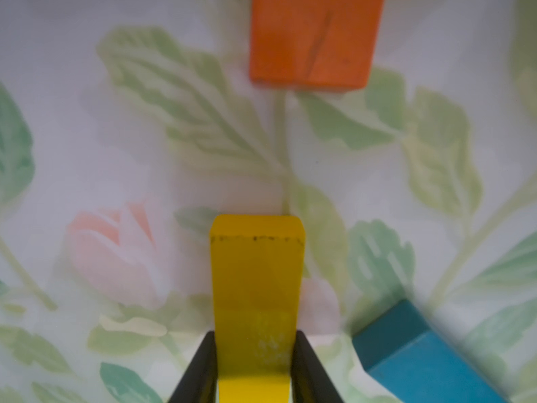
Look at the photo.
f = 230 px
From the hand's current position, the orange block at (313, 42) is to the right.
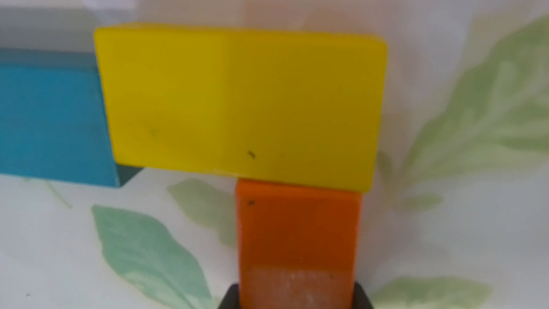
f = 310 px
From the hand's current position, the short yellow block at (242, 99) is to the left.
